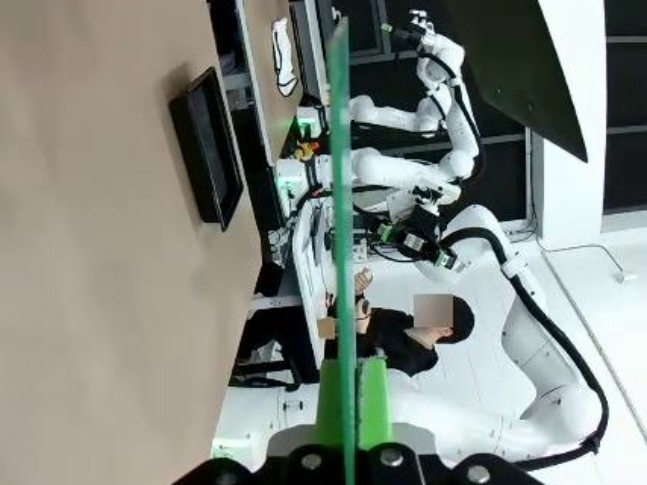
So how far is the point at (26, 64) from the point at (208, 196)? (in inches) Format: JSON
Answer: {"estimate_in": 13.6}
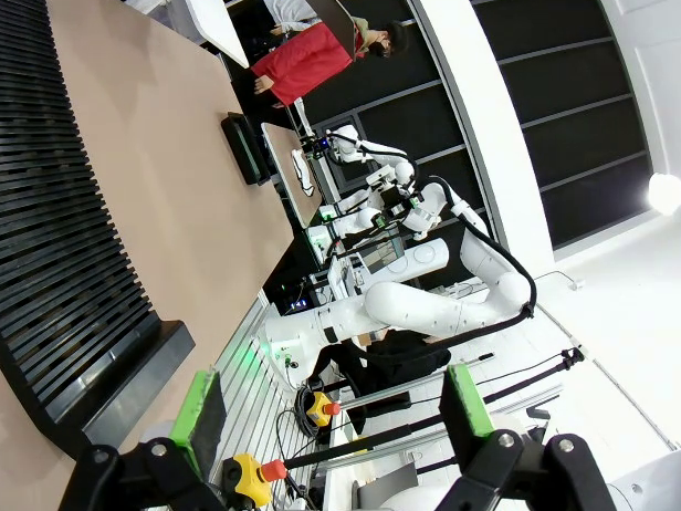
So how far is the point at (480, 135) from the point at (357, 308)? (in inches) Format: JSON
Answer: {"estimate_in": 168.1}
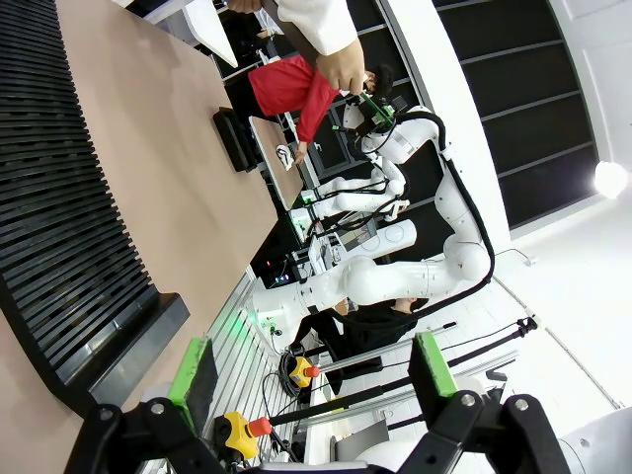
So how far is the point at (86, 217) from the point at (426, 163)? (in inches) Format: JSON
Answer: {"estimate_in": 202.7}
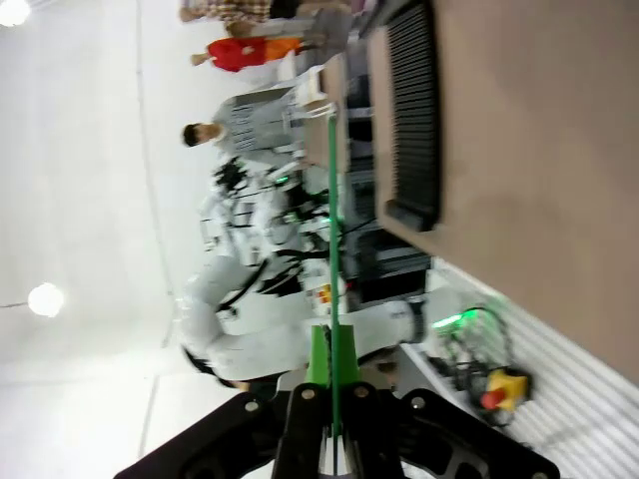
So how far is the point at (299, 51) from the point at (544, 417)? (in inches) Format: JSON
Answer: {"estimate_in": 182.6}
